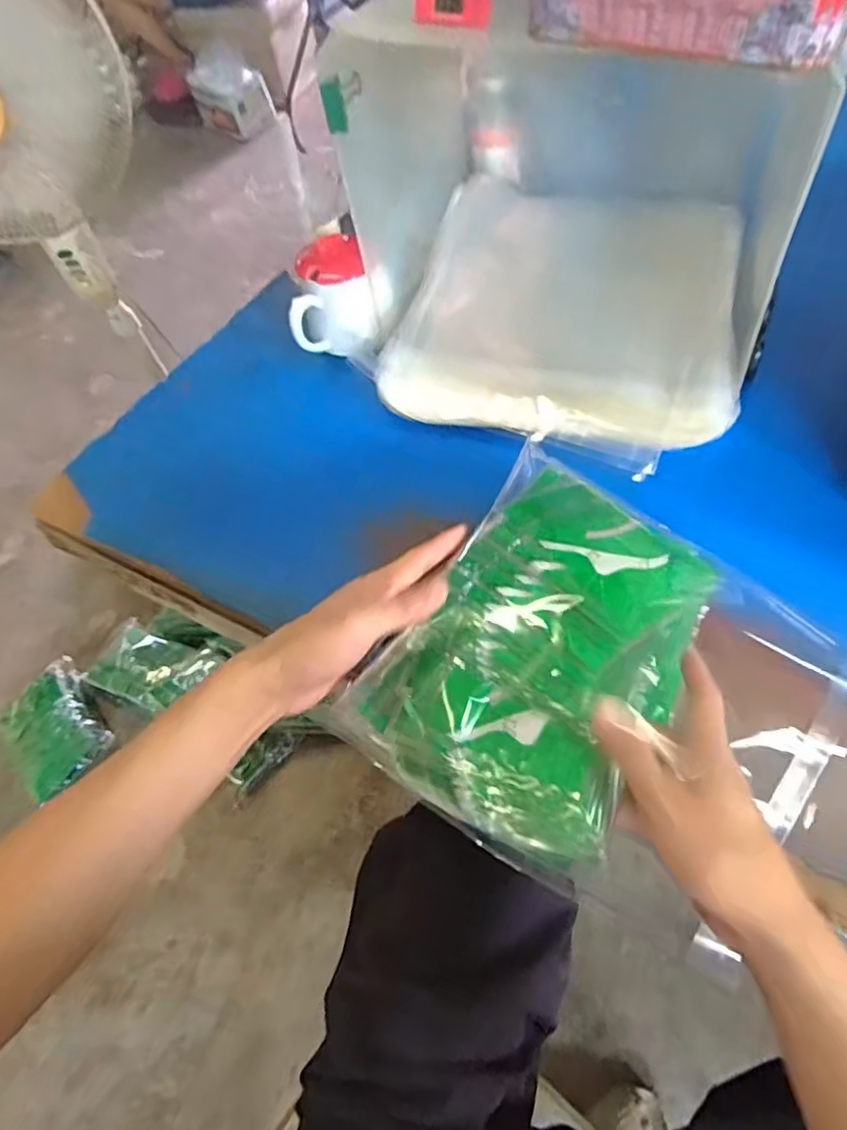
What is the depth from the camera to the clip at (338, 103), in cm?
48.9
